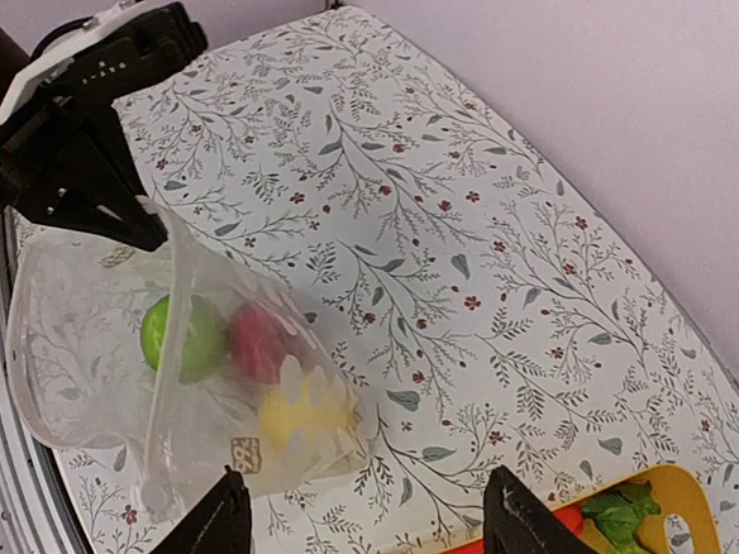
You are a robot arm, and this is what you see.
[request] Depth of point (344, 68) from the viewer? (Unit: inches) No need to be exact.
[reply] roughly 25 inches
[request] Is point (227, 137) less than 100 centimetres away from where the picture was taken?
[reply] yes
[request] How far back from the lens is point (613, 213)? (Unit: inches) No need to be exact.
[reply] roughly 20 inches
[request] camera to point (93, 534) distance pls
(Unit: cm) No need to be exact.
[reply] roughly 31 centimetres
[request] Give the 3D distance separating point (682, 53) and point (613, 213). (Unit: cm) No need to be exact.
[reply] roughly 24 centimetres
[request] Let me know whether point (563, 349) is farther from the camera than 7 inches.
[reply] yes
